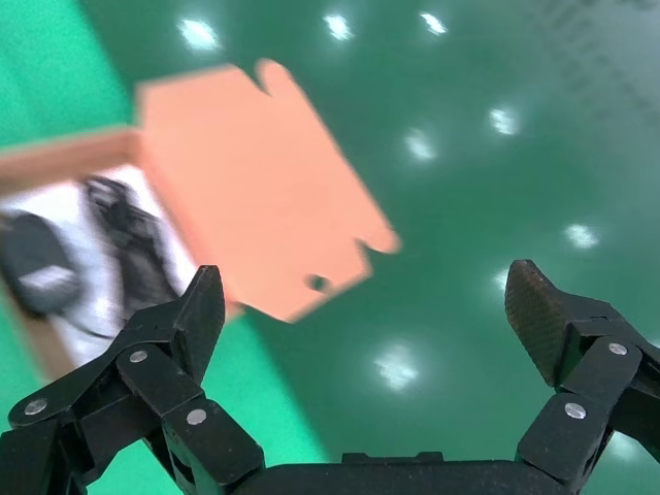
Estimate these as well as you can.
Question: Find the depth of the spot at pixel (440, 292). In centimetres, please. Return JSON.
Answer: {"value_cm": 69.5}

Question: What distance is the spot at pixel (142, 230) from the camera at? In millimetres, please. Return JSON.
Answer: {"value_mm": 506}

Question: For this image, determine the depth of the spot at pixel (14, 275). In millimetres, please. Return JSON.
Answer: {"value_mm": 421}

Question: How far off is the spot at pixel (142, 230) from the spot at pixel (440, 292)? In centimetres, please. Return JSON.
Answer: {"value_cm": 43.5}

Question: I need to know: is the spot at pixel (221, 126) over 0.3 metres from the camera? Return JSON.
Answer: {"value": true}

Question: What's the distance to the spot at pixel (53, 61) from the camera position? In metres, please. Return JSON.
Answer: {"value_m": 0.540}

